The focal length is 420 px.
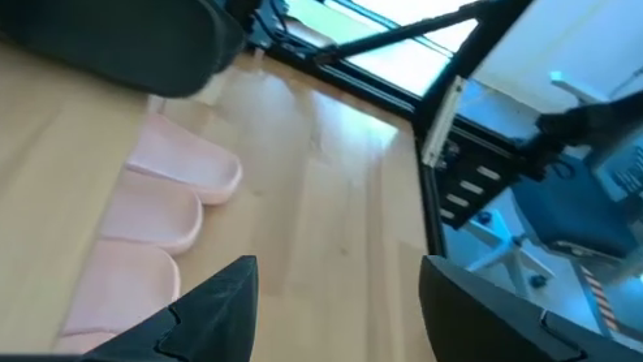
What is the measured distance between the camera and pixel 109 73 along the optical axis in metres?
0.281

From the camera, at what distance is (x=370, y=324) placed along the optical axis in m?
0.444

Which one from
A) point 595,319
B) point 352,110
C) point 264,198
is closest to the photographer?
point 264,198

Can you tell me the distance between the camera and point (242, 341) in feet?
0.287

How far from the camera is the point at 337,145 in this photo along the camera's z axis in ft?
2.103

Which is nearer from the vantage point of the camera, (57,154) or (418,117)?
(57,154)

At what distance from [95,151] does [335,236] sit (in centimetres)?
31.0

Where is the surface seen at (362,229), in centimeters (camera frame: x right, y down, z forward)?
(5.1, 6.2, 53.9)

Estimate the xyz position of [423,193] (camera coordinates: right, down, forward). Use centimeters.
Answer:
(15.4, 2.0, 65.7)

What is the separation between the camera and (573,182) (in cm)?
176.5

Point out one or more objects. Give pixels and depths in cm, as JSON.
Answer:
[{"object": "pink toes", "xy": [169, 198], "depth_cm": 40.9}]

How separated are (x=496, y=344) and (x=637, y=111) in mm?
808

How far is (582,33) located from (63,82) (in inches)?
133.30

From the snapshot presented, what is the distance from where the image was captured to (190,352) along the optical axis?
0.194 ft

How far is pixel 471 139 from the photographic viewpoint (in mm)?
798

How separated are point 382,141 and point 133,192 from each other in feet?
1.387

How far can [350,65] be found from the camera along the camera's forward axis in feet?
2.518
